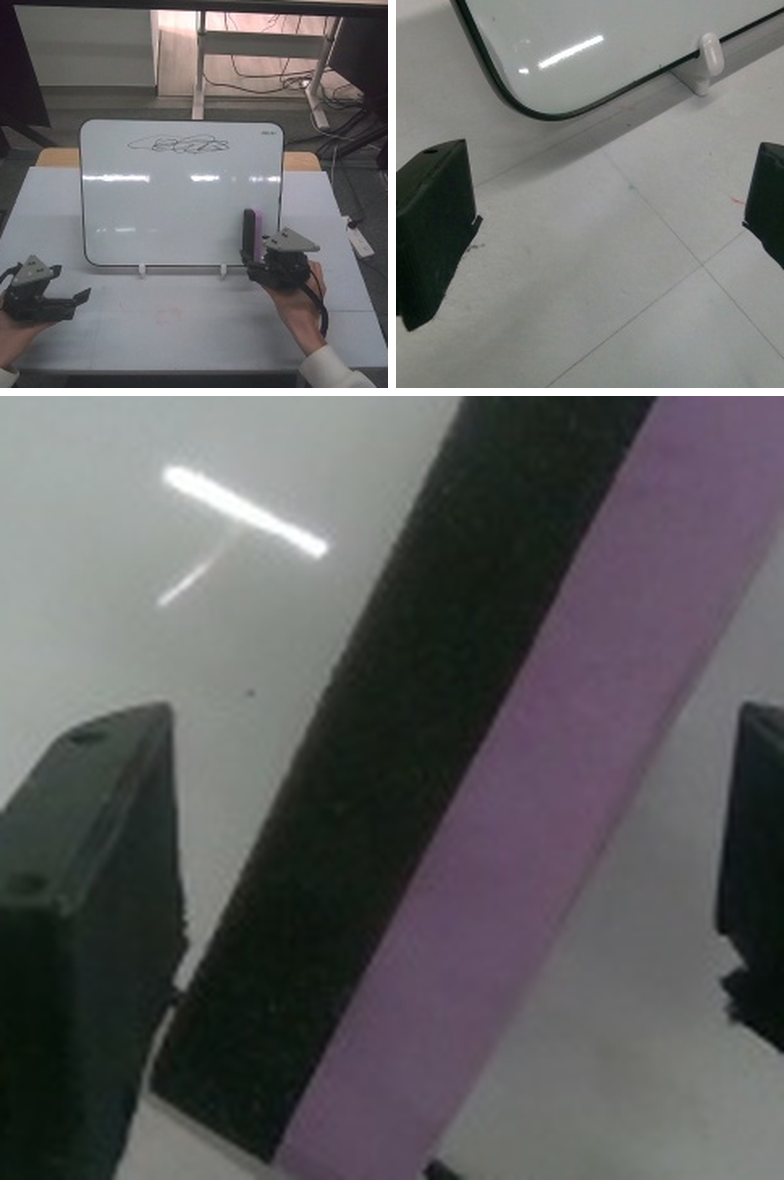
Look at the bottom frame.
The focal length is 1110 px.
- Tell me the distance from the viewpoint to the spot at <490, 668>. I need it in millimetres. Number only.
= 96
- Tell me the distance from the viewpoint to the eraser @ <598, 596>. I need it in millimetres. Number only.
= 93
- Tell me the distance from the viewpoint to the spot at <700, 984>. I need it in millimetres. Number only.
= 141
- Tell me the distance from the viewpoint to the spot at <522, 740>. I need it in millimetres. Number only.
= 96
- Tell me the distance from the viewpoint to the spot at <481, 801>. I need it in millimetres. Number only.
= 98
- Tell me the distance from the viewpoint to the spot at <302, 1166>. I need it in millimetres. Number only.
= 108
